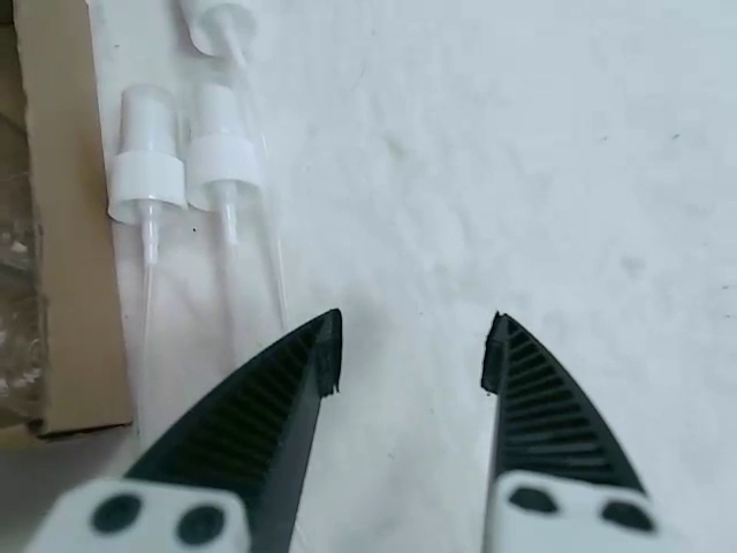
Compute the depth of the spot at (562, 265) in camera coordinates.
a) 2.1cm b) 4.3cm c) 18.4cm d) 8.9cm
c
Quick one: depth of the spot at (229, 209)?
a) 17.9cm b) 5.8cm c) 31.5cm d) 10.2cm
a
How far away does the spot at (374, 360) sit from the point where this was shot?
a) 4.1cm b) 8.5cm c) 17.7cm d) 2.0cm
c
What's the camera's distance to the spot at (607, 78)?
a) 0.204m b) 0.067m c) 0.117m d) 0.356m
a
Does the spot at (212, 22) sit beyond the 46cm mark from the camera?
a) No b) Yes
a
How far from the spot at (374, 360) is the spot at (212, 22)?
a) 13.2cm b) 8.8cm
a
